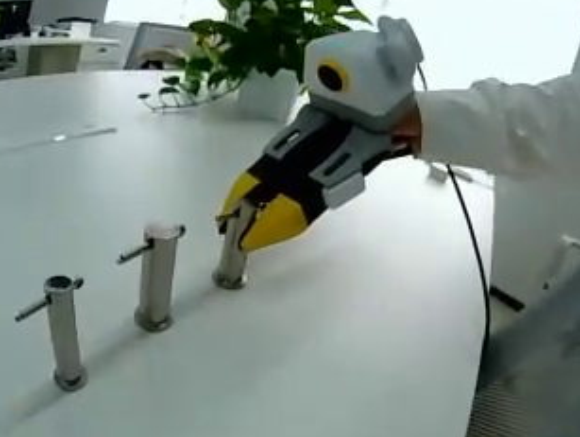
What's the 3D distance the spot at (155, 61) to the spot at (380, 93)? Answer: Roughly 1.94m in a straight line.
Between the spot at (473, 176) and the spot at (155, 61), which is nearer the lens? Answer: It looks like the spot at (473, 176) is nearer.
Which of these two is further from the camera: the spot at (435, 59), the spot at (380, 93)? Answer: the spot at (435, 59)
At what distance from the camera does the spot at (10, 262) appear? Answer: Maybe 0.25m.
